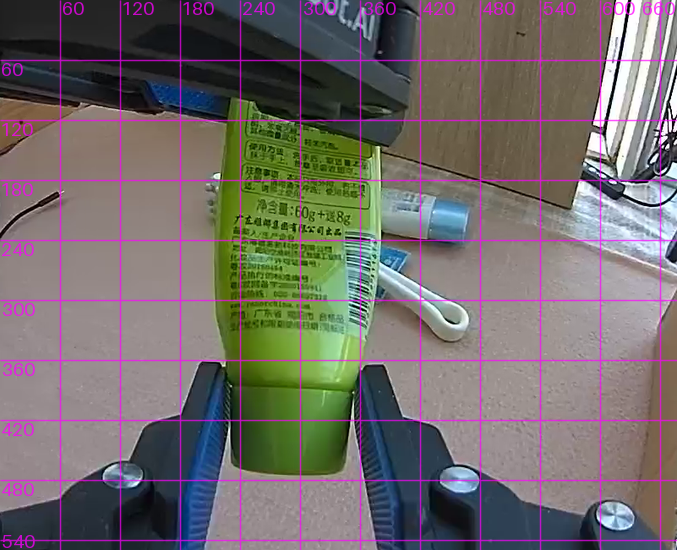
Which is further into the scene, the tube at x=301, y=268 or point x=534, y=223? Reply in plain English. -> Point x=534, y=223, it's more distant.
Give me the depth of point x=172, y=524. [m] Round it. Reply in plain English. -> 0.07 m, roughly.
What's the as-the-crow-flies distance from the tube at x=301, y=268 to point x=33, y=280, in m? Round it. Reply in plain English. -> They're about 0.36 m apart.
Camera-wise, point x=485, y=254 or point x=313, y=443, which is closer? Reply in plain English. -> Point x=313, y=443 is in front.
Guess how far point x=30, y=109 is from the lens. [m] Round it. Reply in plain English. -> Somewhere near 0.58 m.
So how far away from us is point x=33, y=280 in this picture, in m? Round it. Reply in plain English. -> About 0.38 m from the camera.
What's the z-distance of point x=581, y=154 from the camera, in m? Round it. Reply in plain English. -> That's 0.44 m.
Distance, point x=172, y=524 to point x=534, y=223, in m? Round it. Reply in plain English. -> ~0.44 m
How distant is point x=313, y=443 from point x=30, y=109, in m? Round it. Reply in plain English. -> Straight line: 0.66 m.
